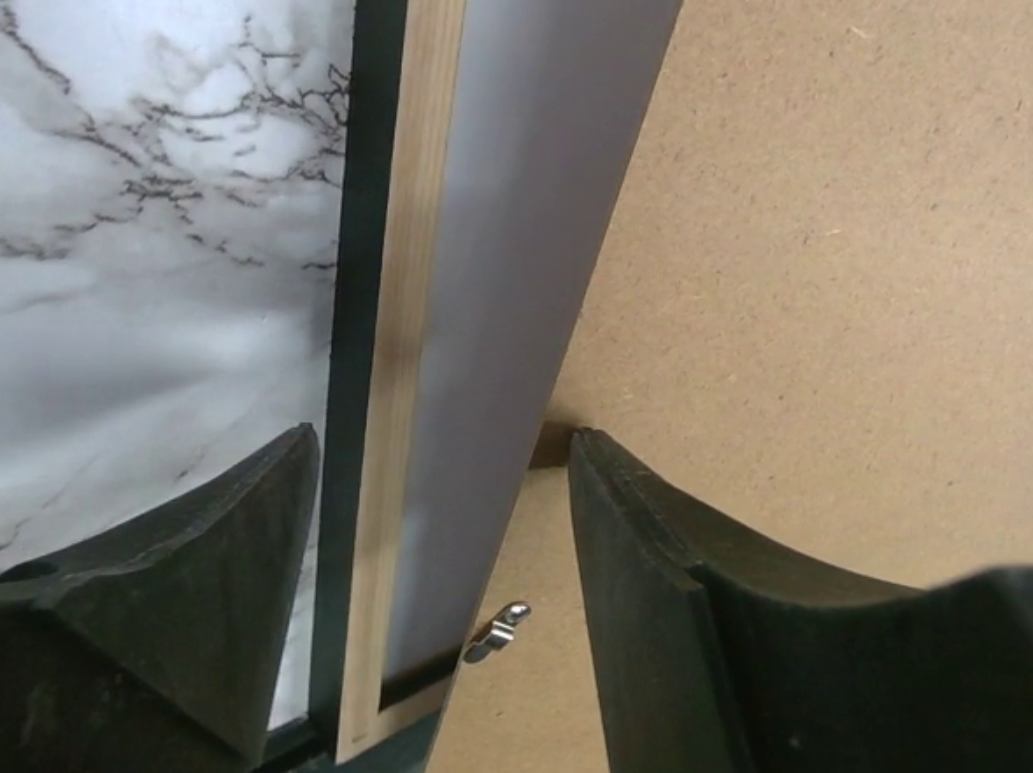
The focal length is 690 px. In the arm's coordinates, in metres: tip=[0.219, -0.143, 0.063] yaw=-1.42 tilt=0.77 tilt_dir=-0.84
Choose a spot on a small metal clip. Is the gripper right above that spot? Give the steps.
Small metal clip: pixel (497, 633)
Spot straight below the gripper: (361, 383)
Error right in the image: about 0.006 m
Error up in the image: about -0.054 m
Image right, in the arm's axes = (cos(yaw), sin(yaw)) = (cos(-1.42), sin(-1.42)) = (0.150, -0.989)
Image up, in the arm's axes = (-sin(yaw), cos(yaw)) = (0.989, 0.150)
Move = error right * image right + error up * image up = 0.006 * (0.150, -0.989) + (-0.054) * (0.989, 0.150) = (-0.053, -0.014) m
Goal = tip + move = (0.219, -0.143) + (-0.053, -0.014) = (0.166, -0.157) m
Length of the move = sqrt((-0.053)^2 + (-0.014)^2) = 0.055 m
Lined up (within 0.02 m)? 0.055 >= 0.02, so no
